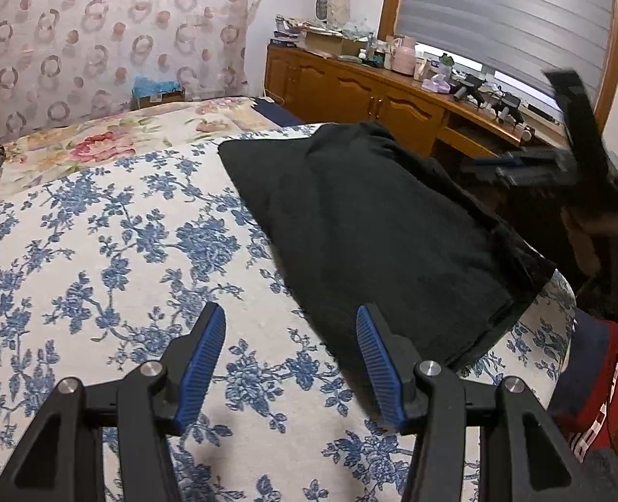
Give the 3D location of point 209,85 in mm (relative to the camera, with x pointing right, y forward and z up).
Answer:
(-696, 1815, 1173)

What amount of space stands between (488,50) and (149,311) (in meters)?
1.891

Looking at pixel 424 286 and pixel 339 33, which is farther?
pixel 339 33

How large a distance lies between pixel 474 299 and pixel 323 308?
0.421ft

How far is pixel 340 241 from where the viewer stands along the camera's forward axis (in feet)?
0.802

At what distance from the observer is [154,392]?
6.7cm

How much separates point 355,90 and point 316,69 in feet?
1.189

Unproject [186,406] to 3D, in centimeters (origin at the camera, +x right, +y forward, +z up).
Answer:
(-3.2, 6.8, -4.3)

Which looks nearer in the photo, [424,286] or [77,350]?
[77,350]

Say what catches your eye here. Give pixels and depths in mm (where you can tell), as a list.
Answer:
- blue-flowered bedspread [110,250]: 211 mm
- black garment [374,221]

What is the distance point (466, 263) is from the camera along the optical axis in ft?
0.828

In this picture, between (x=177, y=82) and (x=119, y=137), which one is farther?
(x=177, y=82)

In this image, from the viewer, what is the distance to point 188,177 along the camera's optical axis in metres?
0.306

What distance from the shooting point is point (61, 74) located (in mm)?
1113

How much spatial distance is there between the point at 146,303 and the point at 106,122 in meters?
1.279

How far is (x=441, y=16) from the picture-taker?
126.5 cm

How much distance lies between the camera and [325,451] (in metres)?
0.139

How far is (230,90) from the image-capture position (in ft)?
6.367
